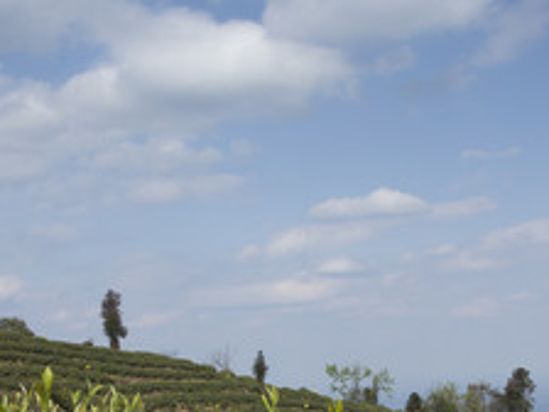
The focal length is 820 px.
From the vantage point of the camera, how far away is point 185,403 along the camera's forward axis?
89.8 ft

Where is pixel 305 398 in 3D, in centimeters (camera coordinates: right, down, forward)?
(115, 736, 3081)

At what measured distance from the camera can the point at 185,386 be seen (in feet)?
97.5

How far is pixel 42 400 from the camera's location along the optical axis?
2134 millimetres

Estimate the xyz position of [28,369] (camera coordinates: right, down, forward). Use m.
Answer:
(-8.24, 5.49, 27.06)

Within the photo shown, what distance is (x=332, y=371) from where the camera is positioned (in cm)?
4784

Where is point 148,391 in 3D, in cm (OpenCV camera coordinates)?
(-436, 642, 2788)

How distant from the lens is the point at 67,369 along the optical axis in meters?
27.9

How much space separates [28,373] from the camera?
2614 cm

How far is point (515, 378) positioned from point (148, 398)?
22.0 meters

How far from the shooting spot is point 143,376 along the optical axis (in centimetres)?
2989

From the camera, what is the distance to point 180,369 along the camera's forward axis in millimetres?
32486

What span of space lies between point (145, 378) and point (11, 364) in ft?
16.1

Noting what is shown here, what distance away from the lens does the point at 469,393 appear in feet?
155
